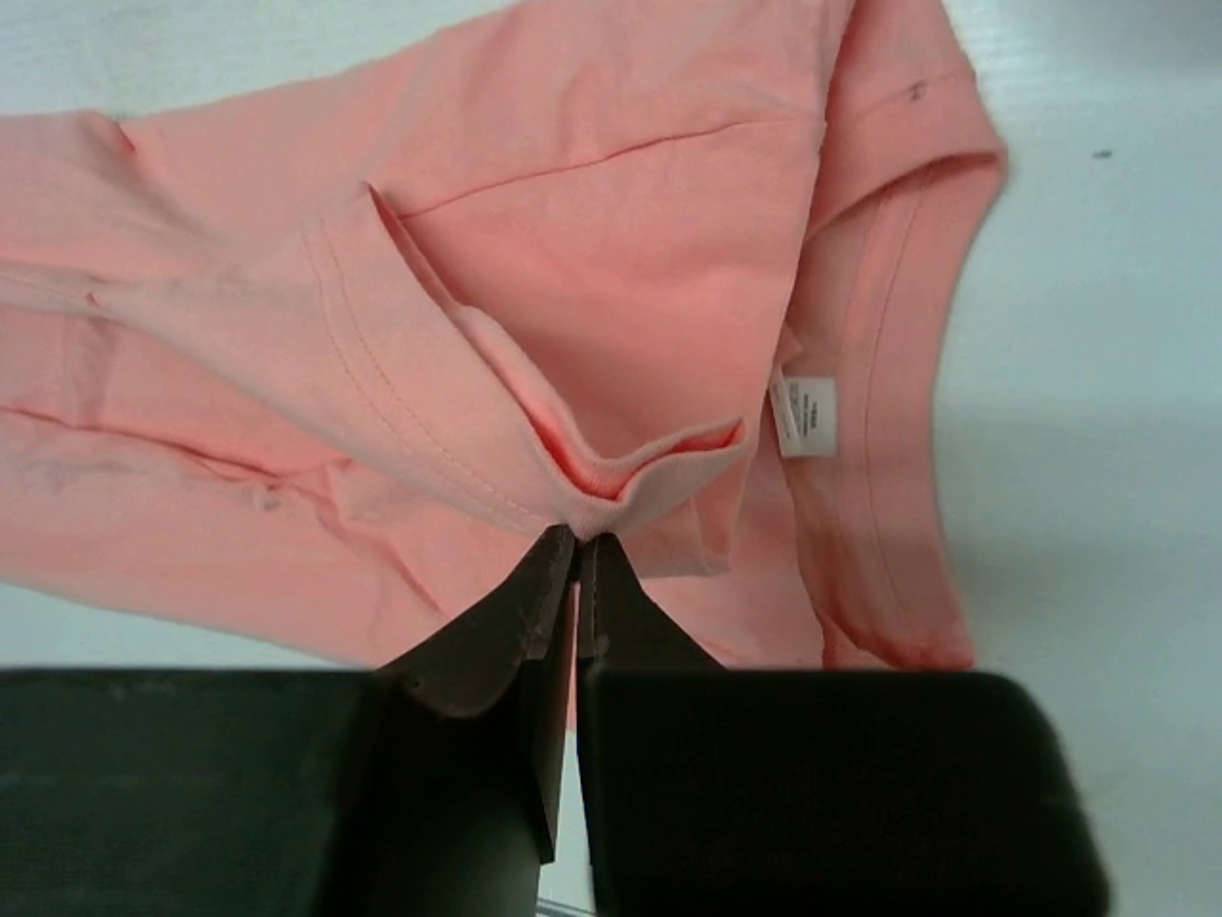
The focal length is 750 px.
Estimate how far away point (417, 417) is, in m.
0.191
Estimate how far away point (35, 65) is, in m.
0.311
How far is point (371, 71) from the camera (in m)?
0.257
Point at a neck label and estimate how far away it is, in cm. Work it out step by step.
Location: (804, 413)
Opposite edges: (803, 377), (803, 455)
Size in pixels = 455 - 377 = 78 px
Actual size ~ 2.5 cm
Depth = focal length * actual size / size in pixels = 750 * 2.5 / 78 = 24.0 cm
